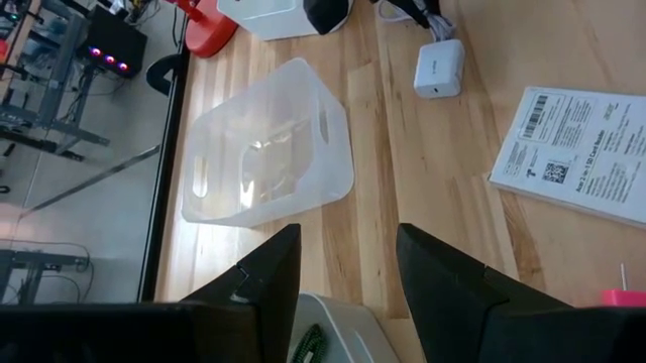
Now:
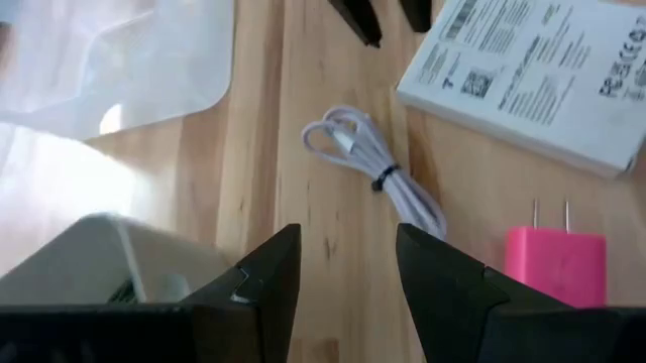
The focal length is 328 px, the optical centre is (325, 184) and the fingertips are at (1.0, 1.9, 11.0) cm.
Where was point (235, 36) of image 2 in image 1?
[351, 139]
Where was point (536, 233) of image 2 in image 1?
[625, 294]
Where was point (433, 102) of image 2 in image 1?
[520, 188]
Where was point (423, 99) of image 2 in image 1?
[511, 186]
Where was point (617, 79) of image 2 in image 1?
out of view
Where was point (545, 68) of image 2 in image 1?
[613, 156]
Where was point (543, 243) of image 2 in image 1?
[632, 302]
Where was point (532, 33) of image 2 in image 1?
[597, 128]
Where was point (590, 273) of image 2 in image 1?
out of view
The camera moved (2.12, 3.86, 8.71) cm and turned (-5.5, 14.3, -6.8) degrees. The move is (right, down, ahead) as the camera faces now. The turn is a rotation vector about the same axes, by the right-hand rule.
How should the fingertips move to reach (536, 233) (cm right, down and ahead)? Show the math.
Match in image 1: (625, 294)
Lens distortion: small
Without the rotation = (625, 294) rotated by (5.5, -14.3, 6.8) degrees = (485, 269)
Parallax in x = 485 - 536 = -51 px
Pixels from centre = 485 - 325 = 160 px
Depth = (focal length · move right - pixels from centre · move ahead) / parallax = (328 · 2.12 - 160 · 8.71) / (-51) = (695.36 - 1393.6) / (-51) = -698.24 / (-51) = 13.7 cm
Right of the camera ≈ 9.0 cm
Down from the camera ≈ 2.1 cm
From the fingertips = (right, down, depth) - fingertips = (9.0, 2.1, 13.7) - (1.0, 1.9, 11.0) = (8.0, 0.2, 2.7) cm
Is that point where the fingertips would close? no
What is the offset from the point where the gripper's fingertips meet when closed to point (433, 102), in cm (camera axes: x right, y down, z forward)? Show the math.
Match in image 1: (520, 188)
Lens distortion: small
Without the rotation = (520, 188) rotated by (5.5, -14.3, 6.8) degrees = (422, 174)
Parallax in y = 174 - 102 = 72 px
Pixels from centre = 174 - 184 = -10 px
Depth = (focal length · move down - pixels from centre · move ahead) / parallax = (328 · 3.86 - (-10) · 8.71) / 72 = (1266.08 - (-87.1)) / 72 = 1353.18 / 72 = 18.8 cm
Right of the camera = (x - centre x) · depth / focal length = (433 - 325) · 18.8 / 328 = 6.2 cm
Down from the camera = (y - centre y) · depth / focal length = (102 - 184) · 18.8 / 328 = -4.7 cm
From the fingertips = (right, down, depth) - fingertips = (6.2, -4.7, 18.8) - (1.0, 1.9, 11.0) = (5.2, -6.6, 7.8) cm
Is that point where the fingertips would close? no
